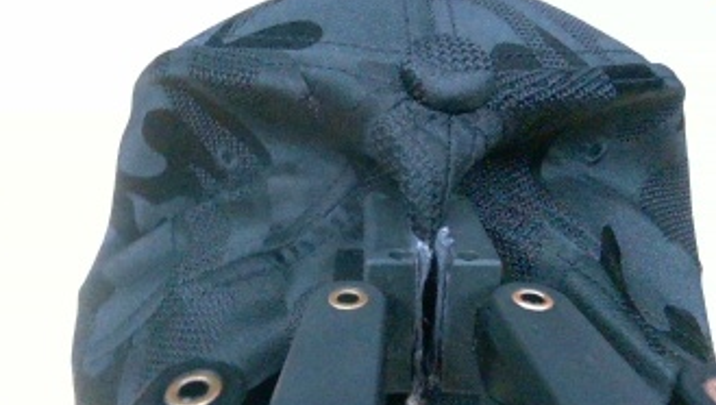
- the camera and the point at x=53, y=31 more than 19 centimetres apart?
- yes
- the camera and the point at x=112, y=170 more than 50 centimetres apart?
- no
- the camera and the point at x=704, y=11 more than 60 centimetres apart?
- no
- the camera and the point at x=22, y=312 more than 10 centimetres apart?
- yes
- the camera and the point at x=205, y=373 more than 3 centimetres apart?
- yes
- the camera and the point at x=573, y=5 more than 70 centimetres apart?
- no
